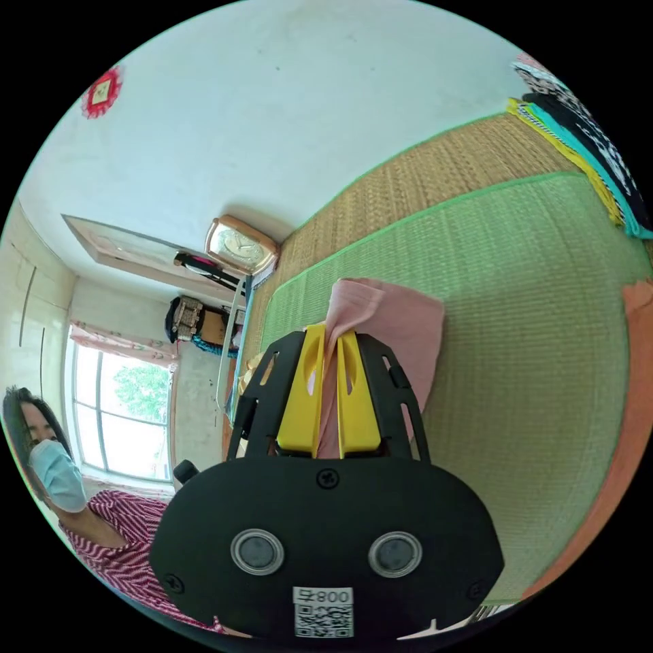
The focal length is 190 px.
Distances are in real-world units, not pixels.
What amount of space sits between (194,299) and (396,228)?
2.981 metres

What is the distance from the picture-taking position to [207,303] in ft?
8.653

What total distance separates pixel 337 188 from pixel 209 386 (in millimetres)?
3777

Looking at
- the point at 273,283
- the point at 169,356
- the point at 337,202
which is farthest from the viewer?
the point at 169,356

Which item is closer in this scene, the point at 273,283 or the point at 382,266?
the point at 382,266

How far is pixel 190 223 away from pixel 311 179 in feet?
2.736

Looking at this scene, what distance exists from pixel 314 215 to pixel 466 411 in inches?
39.94

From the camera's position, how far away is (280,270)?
1.060 metres

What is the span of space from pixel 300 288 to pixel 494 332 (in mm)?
718

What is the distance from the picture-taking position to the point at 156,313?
2.623 meters

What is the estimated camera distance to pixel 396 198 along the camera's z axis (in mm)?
493

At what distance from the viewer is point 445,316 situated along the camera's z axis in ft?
1.102

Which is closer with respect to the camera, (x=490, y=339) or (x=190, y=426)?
(x=490, y=339)

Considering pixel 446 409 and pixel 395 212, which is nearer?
pixel 446 409

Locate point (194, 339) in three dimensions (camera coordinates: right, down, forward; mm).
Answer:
(-2037, 84, 2511)

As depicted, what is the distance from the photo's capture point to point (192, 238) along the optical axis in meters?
1.070

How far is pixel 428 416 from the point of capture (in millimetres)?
316

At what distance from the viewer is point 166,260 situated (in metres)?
1.467

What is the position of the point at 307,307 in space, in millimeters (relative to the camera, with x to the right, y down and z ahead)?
(-84, -102, 735)

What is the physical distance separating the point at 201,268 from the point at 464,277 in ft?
5.783

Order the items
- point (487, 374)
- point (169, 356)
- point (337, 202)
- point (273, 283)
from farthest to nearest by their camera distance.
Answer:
point (169, 356) → point (273, 283) → point (337, 202) → point (487, 374)

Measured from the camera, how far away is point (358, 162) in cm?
54.7

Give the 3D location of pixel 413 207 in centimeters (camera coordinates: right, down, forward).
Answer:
(23.8, -35.6, 44.3)
